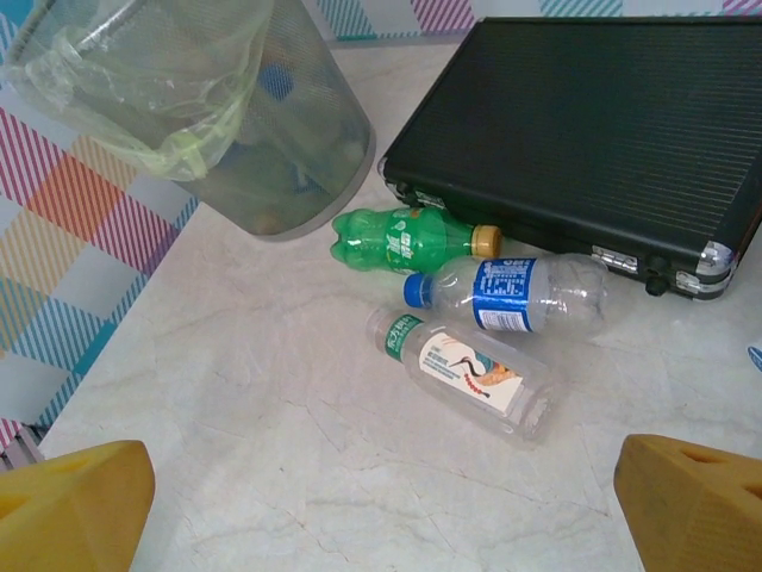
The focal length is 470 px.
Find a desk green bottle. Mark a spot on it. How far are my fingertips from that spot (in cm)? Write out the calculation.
Where the fingertips would meet: pixel (382, 464), depth ≈ 9.3 cm
Desk green bottle: pixel (405, 237), depth ≈ 40.4 cm
Forward = object depth − fingertip depth = 40.4 − 9.3 = 31.1 cm
Right of the fingertips ≈ 2.4 cm
Down from the fingertips ≈ -7.8 cm
Total distance = √(forward² + right² + down²) = √(31.1² + 2.4² + (-7.8)²) = 32.2 cm
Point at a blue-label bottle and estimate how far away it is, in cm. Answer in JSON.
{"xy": [506, 291], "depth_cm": 33.9}
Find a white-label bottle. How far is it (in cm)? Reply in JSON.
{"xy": [470, 372], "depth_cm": 32.0}
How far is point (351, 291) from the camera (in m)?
0.483
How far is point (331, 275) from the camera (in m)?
0.506
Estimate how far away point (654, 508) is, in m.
0.081
